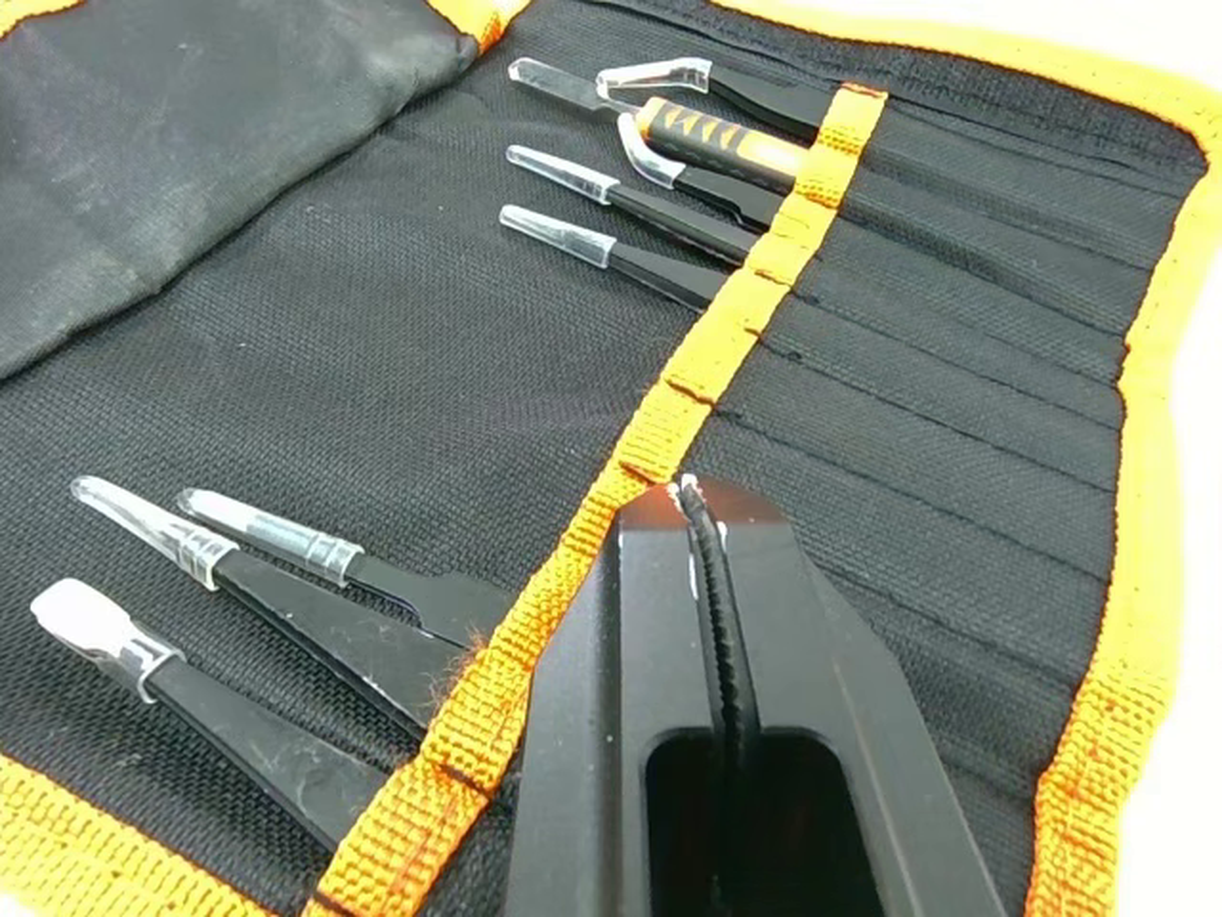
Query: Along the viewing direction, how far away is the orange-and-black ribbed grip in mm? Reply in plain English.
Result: The picture puts the orange-and-black ribbed grip at a depth of 158 mm.
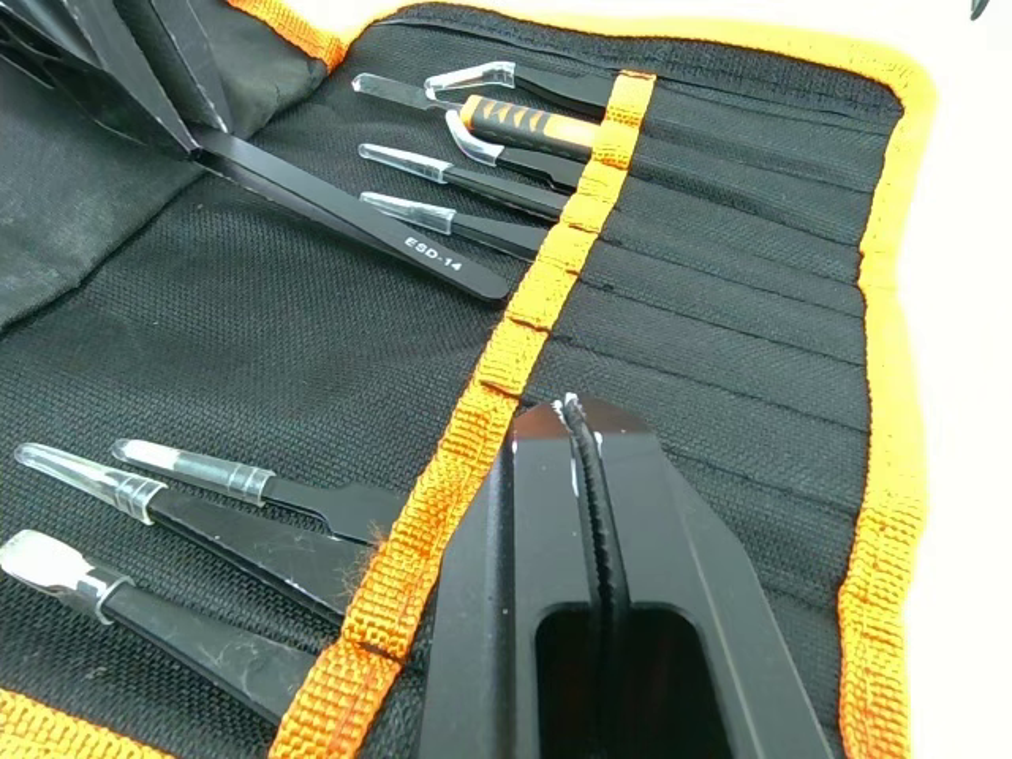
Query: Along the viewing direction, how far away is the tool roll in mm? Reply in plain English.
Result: The picture puts the tool roll at a depth of 131 mm.
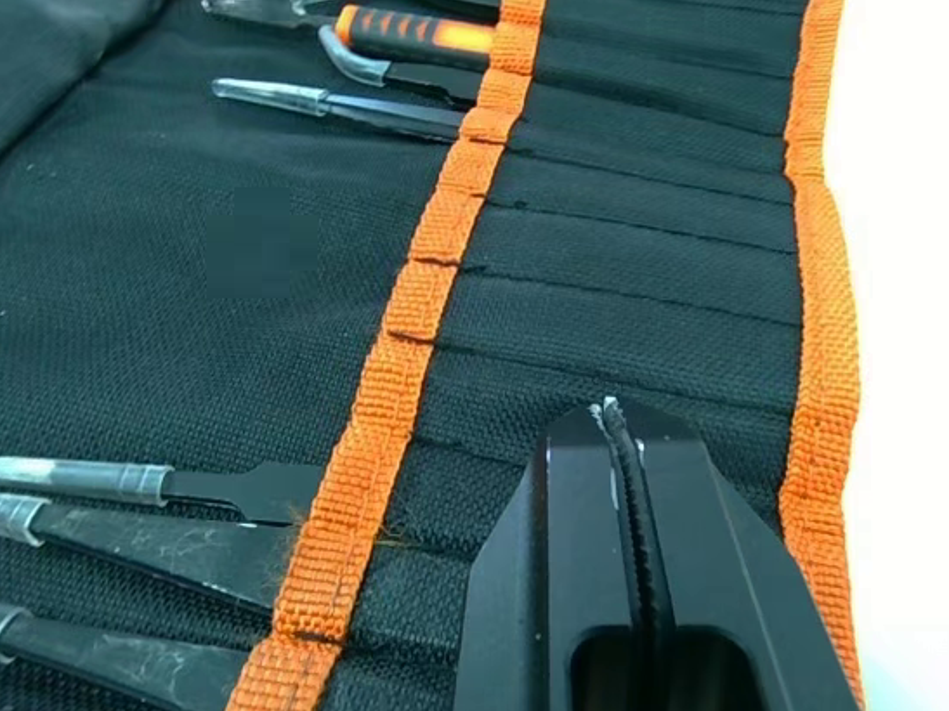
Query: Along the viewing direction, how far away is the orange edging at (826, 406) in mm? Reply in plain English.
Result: The picture puts the orange edging at (826, 406) at a depth of 106 mm.
